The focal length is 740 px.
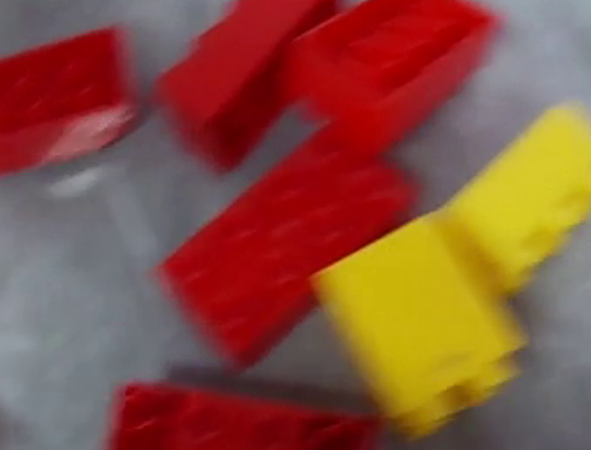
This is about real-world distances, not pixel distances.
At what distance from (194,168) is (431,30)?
0.082m

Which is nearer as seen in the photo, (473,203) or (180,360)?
(473,203)

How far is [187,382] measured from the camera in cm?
19.4

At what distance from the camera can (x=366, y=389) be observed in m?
0.191

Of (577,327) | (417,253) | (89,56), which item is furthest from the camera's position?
(89,56)

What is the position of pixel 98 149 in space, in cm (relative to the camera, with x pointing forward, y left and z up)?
(22.1, 6.0, 2.4)

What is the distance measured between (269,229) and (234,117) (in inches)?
1.44

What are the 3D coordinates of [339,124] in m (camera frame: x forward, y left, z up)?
(0.190, -0.012, 0.026)

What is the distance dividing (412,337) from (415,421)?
1.9cm

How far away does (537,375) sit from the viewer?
188 mm

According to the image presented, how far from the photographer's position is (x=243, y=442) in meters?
0.168

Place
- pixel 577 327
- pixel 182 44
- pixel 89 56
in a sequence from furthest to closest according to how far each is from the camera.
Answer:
1. pixel 182 44
2. pixel 89 56
3. pixel 577 327

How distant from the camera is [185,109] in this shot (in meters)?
0.193

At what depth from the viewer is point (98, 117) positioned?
20.6cm

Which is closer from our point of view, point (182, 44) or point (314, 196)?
point (314, 196)

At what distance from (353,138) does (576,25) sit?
106mm

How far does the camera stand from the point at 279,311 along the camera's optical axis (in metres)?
0.182

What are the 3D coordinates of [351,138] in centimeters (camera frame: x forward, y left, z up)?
(19.0, -1.5, 2.2)

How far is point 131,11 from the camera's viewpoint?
249mm

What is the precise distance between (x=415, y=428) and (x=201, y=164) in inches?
4.10

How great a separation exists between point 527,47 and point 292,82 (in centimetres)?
9.0

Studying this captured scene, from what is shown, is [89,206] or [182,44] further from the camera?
[182,44]

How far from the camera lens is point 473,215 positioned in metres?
0.175
